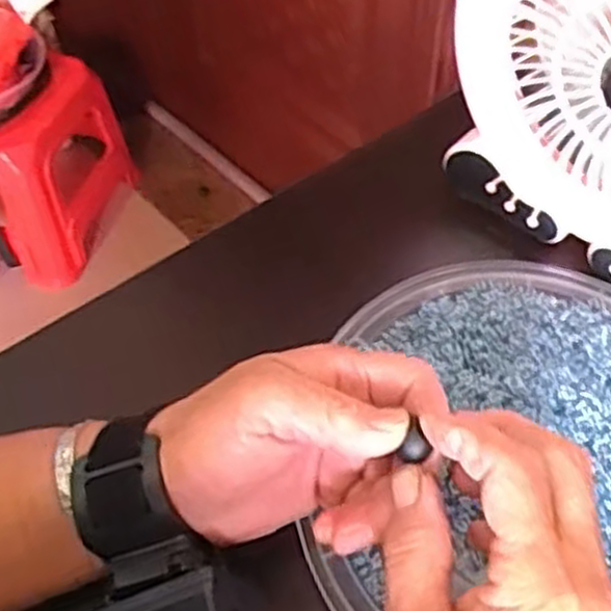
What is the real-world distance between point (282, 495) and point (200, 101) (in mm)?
1360

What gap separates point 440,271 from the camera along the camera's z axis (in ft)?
1.551

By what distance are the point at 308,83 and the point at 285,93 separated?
7.4 centimetres

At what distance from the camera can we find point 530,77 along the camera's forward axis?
456 mm

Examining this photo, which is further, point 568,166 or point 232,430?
point 568,166

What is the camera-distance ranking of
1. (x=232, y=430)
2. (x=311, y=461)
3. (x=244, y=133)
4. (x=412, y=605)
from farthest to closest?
(x=244, y=133), (x=311, y=461), (x=232, y=430), (x=412, y=605)

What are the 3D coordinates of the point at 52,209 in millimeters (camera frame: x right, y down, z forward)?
(-399, -161, 1346)

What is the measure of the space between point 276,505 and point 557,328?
0.183 metres

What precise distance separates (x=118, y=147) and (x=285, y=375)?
1.253 meters

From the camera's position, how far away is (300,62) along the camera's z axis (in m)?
1.315

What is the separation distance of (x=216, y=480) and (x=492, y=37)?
0.981 ft

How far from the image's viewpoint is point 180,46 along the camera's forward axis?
1.539 metres

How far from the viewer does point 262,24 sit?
4.344 ft

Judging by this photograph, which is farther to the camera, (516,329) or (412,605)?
(516,329)

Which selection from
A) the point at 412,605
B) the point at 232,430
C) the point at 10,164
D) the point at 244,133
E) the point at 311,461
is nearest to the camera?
the point at 412,605

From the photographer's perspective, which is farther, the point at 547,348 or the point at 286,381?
the point at 547,348

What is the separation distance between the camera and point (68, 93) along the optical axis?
1.361 m

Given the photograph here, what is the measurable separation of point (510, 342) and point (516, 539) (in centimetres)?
18.2

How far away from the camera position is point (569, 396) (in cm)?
41.1

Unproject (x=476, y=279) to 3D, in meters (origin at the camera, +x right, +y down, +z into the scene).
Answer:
(0.101, -0.016, 0.468)

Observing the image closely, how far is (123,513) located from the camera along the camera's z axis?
1.096ft

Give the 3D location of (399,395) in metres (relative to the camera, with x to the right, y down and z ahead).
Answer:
(0.038, 0.034, 0.323)

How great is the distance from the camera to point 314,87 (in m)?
1.325
